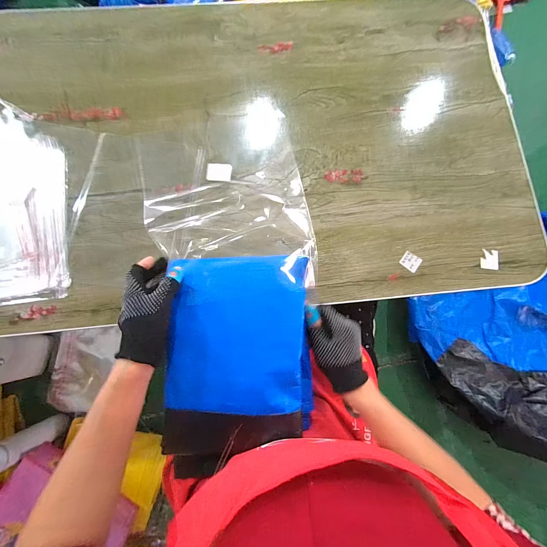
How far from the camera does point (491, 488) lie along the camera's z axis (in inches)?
31.89

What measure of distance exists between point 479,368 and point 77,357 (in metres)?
1.194

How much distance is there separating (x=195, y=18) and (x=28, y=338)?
87.6 cm

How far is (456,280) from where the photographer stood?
1.423ft

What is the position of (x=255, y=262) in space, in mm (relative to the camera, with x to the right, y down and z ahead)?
(-24, -16, 363)

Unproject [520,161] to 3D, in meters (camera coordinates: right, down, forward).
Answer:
(0.443, -0.201, 0.472)

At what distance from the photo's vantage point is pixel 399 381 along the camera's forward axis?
0.834 metres

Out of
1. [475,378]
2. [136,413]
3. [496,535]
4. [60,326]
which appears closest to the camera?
[496,535]

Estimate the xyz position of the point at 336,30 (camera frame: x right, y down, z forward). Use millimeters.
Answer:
(122, -469, 508)

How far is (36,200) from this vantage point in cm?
43.3

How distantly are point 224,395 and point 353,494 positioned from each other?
18.0cm

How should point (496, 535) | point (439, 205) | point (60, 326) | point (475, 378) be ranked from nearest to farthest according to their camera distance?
1. point (496, 535)
2. point (60, 326)
3. point (439, 205)
4. point (475, 378)

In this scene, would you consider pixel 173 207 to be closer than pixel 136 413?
No

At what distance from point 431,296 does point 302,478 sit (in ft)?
2.544

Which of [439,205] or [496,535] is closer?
[496,535]

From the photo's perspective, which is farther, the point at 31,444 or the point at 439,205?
the point at 31,444

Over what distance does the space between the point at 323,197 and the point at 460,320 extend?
68.7 centimetres

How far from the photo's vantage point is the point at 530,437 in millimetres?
674

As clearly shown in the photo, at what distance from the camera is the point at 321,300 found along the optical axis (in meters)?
0.417

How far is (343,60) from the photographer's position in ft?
1.633

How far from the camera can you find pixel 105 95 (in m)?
0.474

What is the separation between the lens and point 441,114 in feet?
1.567

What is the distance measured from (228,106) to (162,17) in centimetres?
21.8
